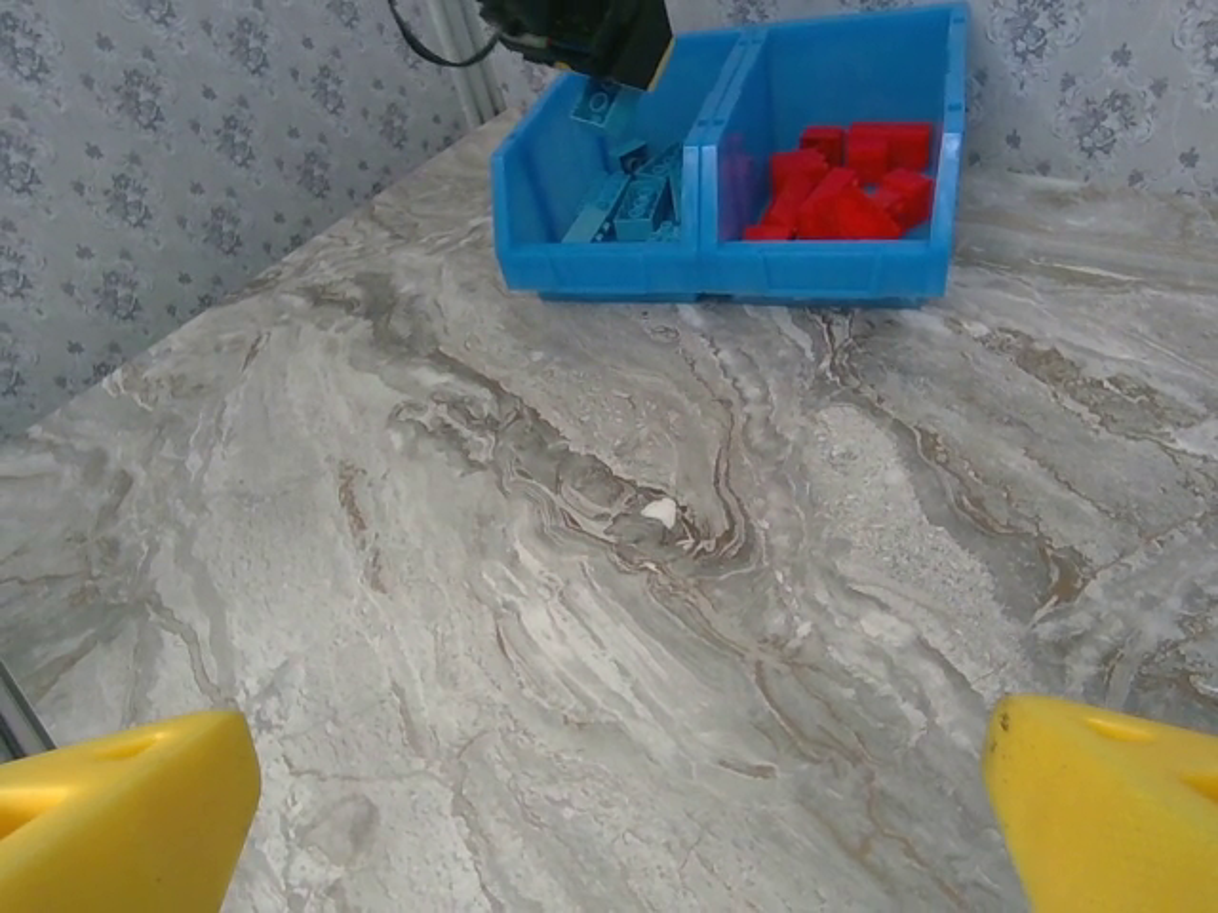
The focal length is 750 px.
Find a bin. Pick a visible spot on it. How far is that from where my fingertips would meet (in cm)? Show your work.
Where the fingertips would meet: at (620, 738), depth ≈ 9.3 cm
Bin: at (724, 271), depth ≈ 49.1 cm
Forward = object depth - fingertip depth = 49.1 - 9.3 = 39.8 cm
Right of the fingertips ≈ 7.3 cm
Down from the fingertips ≈ -15.9 cm
Distance = √(forward² + right² + down²) = √(39.8² + 7.3² + (-15.9)²) = 43.5 cm
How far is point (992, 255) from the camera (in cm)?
51.1
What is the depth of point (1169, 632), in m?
0.315
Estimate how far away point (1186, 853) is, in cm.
6.3
